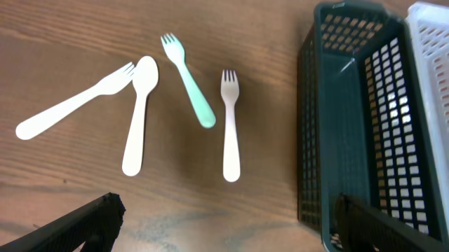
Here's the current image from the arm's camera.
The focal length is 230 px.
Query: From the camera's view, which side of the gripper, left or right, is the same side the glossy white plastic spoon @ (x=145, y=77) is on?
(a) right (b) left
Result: b
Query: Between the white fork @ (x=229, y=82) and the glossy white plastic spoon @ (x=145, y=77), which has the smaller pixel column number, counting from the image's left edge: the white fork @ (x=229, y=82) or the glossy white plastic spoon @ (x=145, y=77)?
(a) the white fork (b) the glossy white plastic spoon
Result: b
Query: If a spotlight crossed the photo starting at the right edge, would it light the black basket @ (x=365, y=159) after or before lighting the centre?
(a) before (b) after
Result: a
